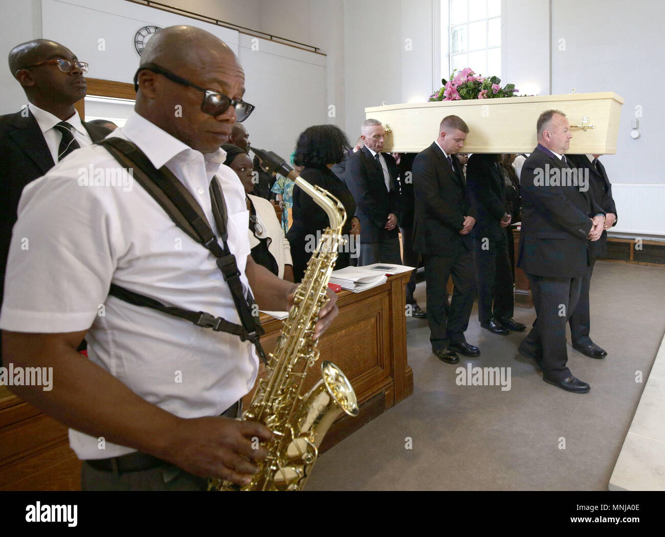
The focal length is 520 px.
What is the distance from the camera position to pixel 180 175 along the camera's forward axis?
1.01 metres

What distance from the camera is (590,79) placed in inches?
297

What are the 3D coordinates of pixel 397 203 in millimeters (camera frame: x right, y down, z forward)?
(566, -572, 4543)

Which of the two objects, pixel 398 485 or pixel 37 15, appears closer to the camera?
pixel 398 485

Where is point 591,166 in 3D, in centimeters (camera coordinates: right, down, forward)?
(181, -71, 365)

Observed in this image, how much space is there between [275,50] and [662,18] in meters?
6.06

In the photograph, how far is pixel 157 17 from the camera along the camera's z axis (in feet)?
25.1

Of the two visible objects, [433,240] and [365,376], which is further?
[433,240]

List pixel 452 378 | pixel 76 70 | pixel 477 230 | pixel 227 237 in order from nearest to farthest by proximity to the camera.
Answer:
pixel 227 237
pixel 76 70
pixel 452 378
pixel 477 230

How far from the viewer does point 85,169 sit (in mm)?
831

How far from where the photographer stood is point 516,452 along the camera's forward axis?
2.60 meters

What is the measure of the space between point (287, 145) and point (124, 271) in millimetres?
9546

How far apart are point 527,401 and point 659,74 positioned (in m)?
6.05

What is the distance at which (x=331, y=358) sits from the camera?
8.82 feet

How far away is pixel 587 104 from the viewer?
305 centimetres

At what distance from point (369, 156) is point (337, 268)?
3.89ft

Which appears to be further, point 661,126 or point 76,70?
point 661,126

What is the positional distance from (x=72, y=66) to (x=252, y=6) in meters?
10.6

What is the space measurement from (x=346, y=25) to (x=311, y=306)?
10.6m

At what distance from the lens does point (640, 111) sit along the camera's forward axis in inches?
281

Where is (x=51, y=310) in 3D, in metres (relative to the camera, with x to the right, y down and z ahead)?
(-0.42, 0.06, 0.78)

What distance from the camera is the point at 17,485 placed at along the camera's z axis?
1.50 metres

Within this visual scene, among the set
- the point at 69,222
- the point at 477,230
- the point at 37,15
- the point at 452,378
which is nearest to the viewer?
the point at 69,222
